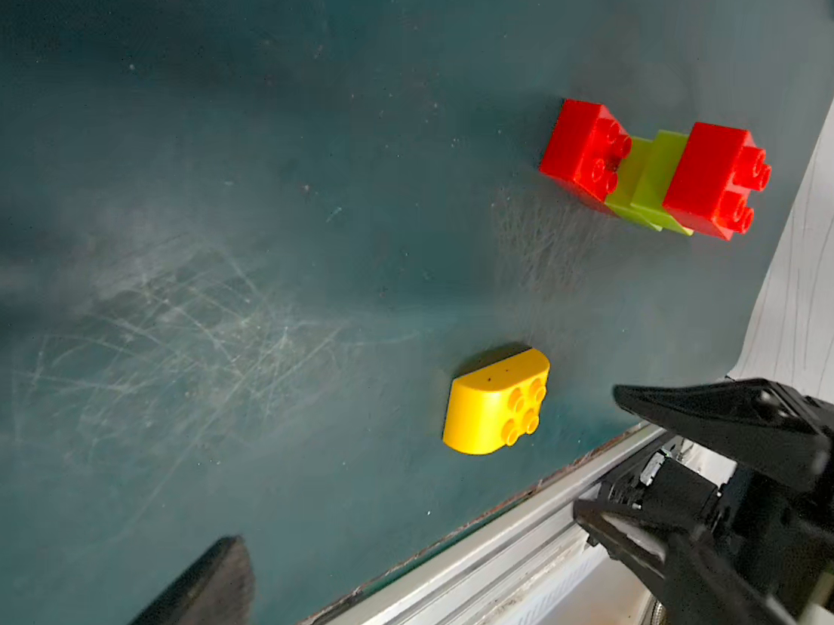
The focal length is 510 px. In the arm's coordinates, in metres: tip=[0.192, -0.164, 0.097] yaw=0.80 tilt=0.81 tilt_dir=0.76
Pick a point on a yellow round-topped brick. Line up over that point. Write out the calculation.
Yellow round-topped brick: at (498, 404)
Where the gripper would land: (248, 364)
Gap right in the image ≈ 0.095 m
Gap up in the image ≈ -0.063 m
Image right, in the arm's axes = (cos(yaw), sin(yaw)) = (cos(0.80), sin(0.80)) = (0.697, 0.717)
Image up, in the arm's axes = (-sin(yaw), cos(yaw)) = (-0.717, 0.697)
Move = gap right * image right + gap up * image up = 0.095 * (0.697, 0.717) + (-0.063) * (-0.717, 0.697) = (0.111, 0.024) m
Target = tip + move = (0.192, -0.164) + (0.111, 0.024) = (0.303, -0.140) m
Length of the move = sqrt(0.111^2 + 0.024^2) = 0.114 m
Already lined up (within 0.02 m)? 0.114 >= 0.02, so no
